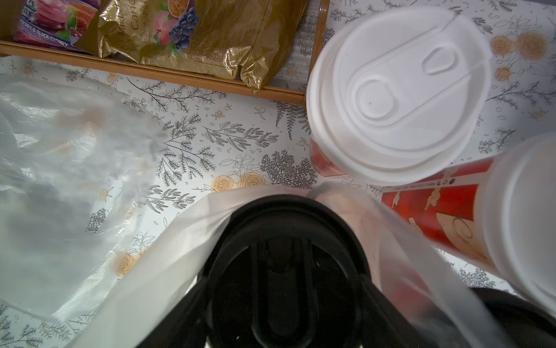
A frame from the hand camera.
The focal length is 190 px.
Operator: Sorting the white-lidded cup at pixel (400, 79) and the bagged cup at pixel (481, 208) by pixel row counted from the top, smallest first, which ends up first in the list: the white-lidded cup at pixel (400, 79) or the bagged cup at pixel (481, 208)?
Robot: the white-lidded cup
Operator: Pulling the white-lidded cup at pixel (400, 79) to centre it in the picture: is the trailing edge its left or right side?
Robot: right
